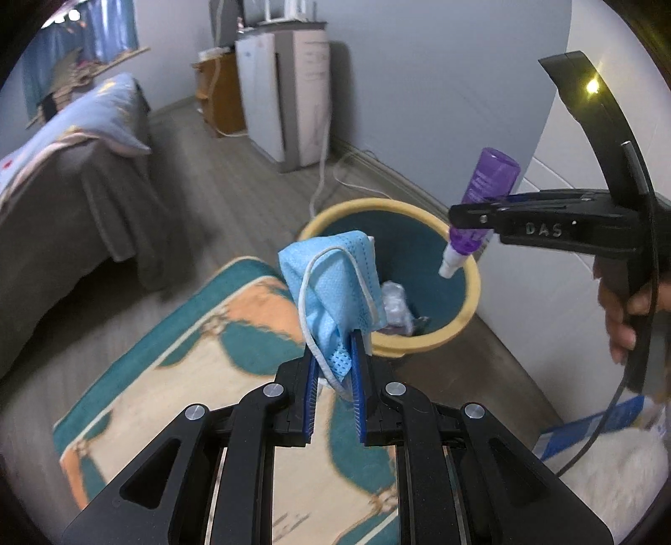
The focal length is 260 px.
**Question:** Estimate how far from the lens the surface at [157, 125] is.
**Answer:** 163 cm

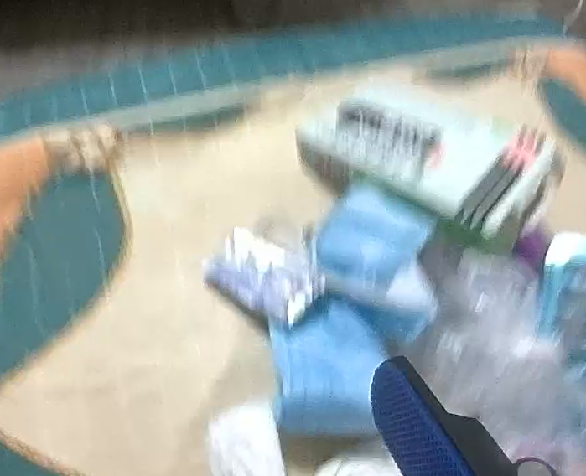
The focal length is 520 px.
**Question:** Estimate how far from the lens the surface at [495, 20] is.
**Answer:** 38 cm

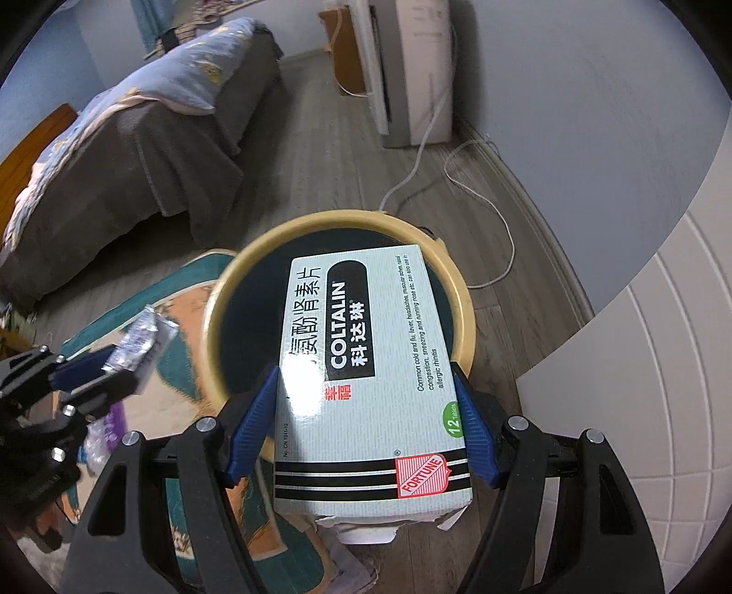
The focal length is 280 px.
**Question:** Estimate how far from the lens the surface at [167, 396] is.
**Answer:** 26 cm

